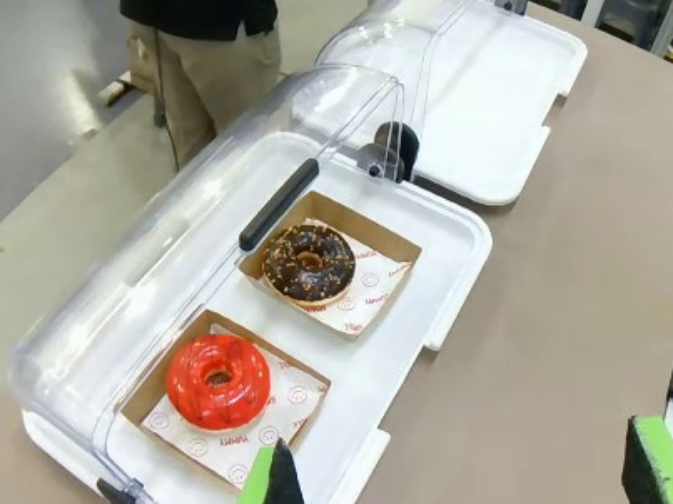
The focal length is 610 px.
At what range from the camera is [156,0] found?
969mm

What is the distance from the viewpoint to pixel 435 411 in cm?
55.0

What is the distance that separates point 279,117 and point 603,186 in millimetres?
464

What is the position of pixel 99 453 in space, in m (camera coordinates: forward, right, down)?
(0.362, -0.158, 0.129)

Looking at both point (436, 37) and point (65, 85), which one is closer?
point (436, 37)

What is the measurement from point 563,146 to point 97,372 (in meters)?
0.667

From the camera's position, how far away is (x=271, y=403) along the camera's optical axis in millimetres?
531

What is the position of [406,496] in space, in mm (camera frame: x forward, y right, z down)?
(500, 58, 215)

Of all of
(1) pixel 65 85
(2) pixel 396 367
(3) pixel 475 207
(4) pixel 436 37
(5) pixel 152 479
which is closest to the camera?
(5) pixel 152 479

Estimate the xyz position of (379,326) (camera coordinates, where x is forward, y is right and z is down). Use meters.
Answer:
(0.591, 0.042, 0.073)

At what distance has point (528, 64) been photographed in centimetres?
88.6

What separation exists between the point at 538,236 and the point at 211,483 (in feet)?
1.497

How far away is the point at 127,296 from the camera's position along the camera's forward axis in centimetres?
42.3

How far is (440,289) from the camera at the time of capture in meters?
0.621

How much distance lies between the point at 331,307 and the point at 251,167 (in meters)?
0.179

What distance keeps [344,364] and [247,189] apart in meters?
0.196

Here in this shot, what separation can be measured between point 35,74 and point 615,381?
2444 millimetres

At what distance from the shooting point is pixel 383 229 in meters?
0.641

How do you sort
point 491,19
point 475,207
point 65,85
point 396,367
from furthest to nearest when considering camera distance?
point 65,85 → point 491,19 → point 475,207 → point 396,367

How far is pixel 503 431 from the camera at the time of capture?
21.29 inches

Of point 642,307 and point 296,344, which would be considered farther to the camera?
point 642,307

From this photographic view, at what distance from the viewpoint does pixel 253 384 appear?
51.9 centimetres

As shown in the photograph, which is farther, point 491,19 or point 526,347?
point 491,19
